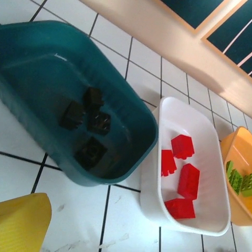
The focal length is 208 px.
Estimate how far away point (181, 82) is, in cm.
59.5
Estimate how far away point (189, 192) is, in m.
0.377
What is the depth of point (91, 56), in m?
0.347
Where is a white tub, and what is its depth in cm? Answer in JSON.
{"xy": [213, 158], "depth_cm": 42.9}
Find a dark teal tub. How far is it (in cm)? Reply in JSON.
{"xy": [30, 58], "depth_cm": 31.9}
